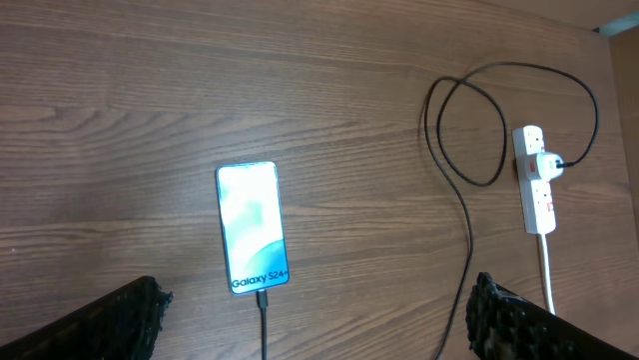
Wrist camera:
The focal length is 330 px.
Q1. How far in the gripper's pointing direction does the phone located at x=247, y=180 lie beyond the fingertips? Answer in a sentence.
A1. The phone located at x=247, y=180 lies ahead of the gripper tips, along the gripper axis, by 29.6 cm.

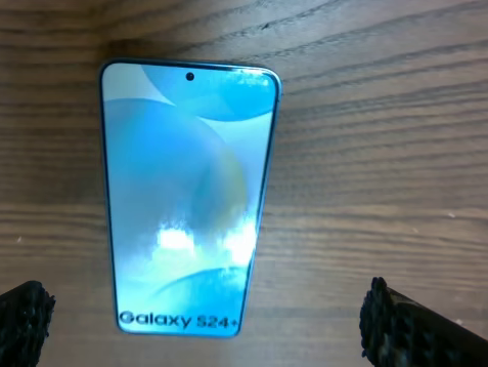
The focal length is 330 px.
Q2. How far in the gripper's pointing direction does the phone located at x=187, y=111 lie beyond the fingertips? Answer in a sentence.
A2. The phone located at x=187, y=111 lies ahead of the gripper tips, along the gripper axis, by 6.9 cm.

